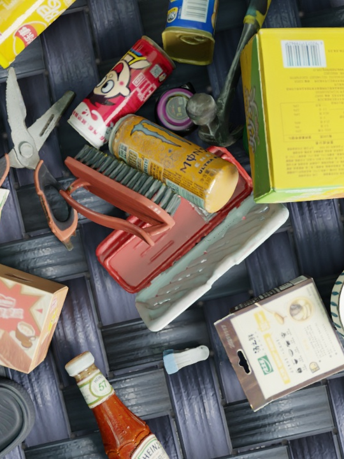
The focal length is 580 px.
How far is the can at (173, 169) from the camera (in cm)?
64.6
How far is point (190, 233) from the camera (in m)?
0.64
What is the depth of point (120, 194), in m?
0.62
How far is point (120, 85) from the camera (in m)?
0.65
